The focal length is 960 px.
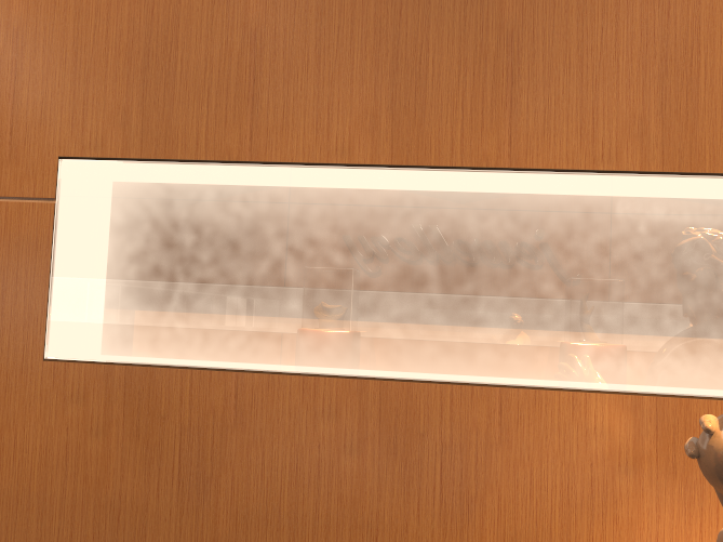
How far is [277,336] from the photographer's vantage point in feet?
6.04

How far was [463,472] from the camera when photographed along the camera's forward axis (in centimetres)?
178

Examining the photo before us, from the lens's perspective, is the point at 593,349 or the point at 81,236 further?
the point at 81,236

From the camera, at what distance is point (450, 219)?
182cm

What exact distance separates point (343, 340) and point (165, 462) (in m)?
0.42

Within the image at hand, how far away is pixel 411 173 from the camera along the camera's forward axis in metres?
1.83

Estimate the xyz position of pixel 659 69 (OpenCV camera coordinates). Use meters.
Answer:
(0.55, -0.37, 1.78)

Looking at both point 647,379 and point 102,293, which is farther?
point 102,293

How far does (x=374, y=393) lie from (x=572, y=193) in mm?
525

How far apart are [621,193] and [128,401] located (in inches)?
40.2

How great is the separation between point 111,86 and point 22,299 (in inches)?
18.2

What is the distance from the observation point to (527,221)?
180 cm

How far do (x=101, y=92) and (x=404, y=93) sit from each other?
612mm

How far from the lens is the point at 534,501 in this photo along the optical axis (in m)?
1.76

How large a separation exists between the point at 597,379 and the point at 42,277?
3.57 ft

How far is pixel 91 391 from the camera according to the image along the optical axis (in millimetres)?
1872

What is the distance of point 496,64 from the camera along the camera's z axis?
1819 millimetres

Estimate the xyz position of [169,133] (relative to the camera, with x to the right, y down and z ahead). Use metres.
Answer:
(-0.38, -0.27, 1.89)

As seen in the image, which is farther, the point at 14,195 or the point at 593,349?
the point at 14,195

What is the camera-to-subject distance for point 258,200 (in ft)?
6.11

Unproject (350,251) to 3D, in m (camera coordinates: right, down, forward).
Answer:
(-0.02, -0.04, 1.83)
